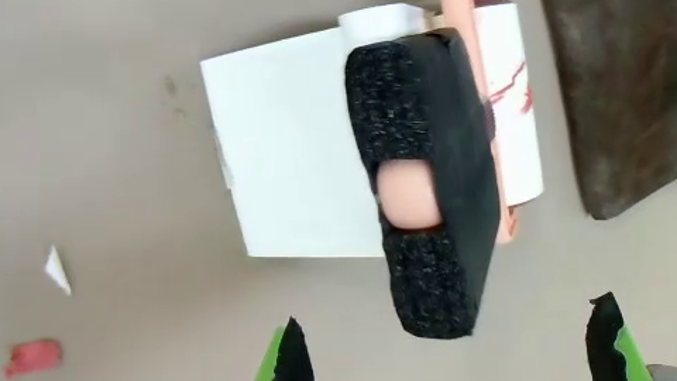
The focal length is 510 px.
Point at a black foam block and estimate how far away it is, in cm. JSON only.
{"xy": [415, 109], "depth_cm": 12.1}
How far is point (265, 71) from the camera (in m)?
0.220
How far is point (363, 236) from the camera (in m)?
0.222
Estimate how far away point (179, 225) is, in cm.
24.1
